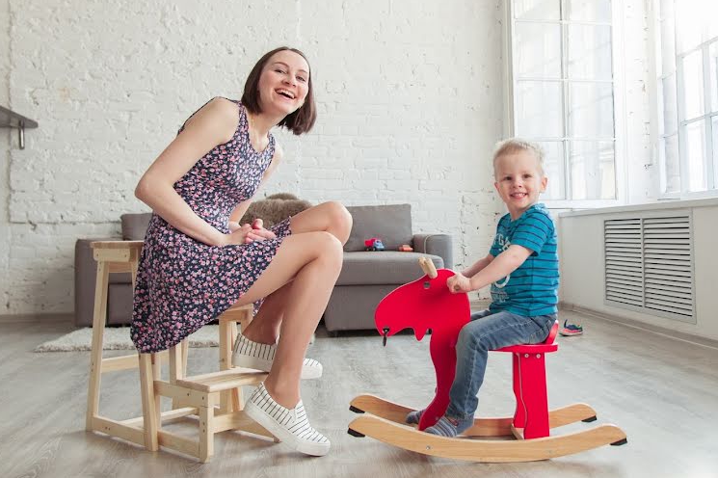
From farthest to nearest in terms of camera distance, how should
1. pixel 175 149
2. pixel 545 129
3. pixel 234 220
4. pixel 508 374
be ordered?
pixel 545 129 → pixel 508 374 → pixel 234 220 → pixel 175 149

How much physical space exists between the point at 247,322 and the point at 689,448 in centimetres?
121

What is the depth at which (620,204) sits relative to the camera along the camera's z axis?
4382 millimetres

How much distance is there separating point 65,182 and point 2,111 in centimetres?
65

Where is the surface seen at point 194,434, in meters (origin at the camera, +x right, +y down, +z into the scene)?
(-0.46, 0.55, 1.84)

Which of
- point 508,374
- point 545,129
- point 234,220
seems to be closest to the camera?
point 234,220

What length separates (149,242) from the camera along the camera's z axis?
162cm

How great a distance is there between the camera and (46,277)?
4545 mm

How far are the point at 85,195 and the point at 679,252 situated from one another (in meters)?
3.78

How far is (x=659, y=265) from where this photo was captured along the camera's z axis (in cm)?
345

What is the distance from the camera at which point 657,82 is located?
14.1ft

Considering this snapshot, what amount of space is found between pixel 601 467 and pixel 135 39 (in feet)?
14.0

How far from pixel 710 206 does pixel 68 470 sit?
2.85 meters

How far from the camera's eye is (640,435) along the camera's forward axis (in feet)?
5.70

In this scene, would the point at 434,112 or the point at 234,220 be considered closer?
the point at 234,220

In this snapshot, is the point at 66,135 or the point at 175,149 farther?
the point at 66,135

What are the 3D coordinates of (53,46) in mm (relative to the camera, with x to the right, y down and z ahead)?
(-2144, -1350, 4541)

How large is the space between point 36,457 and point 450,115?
3866 mm

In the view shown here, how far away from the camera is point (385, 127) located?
15.8 ft

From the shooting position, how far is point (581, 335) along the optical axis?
3.44 metres

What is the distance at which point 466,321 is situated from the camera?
1653mm

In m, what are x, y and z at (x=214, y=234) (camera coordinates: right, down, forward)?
(-0.35, -0.01, 1.59)

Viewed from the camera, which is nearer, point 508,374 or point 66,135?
point 508,374
